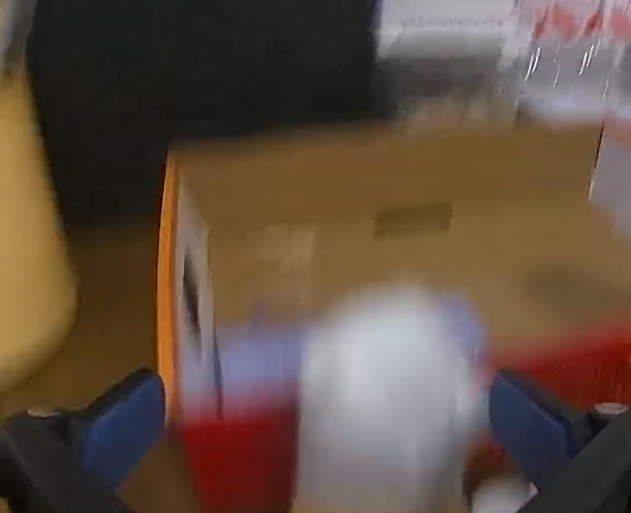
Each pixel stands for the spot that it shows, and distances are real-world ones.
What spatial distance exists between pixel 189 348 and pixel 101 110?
0.730ft

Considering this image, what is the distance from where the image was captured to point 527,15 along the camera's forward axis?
1.635ft

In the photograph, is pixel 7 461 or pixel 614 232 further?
pixel 614 232

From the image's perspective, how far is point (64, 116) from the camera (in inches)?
15.86

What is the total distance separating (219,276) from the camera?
1.275ft

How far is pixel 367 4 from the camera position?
399 mm

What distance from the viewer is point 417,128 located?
16.36 inches

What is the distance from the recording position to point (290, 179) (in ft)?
1.32

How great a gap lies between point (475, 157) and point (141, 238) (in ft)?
0.80

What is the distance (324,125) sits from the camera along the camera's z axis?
1.457 ft

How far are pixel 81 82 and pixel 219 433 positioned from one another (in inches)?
11.38

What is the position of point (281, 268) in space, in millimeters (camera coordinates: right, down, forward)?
(-21, 8, 392)

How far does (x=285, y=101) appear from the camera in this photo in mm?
431

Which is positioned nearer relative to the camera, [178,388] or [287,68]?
[178,388]

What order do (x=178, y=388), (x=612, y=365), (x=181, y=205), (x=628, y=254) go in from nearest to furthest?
(x=178, y=388) < (x=612, y=365) < (x=181, y=205) < (x=628, y=254)

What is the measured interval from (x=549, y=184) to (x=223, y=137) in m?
0.24

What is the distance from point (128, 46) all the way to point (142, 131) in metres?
0.06

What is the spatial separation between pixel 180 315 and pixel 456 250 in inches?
8.10

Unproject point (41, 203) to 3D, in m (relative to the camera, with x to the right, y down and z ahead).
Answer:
(-0.150, -0.027, 0.317)

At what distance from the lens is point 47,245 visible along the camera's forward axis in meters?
0.33

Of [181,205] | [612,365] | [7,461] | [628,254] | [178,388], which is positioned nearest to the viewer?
[7,461]

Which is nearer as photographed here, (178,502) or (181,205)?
(178,502)

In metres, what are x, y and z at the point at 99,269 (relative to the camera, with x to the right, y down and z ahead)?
(-0.144, 0.010, 0.399)
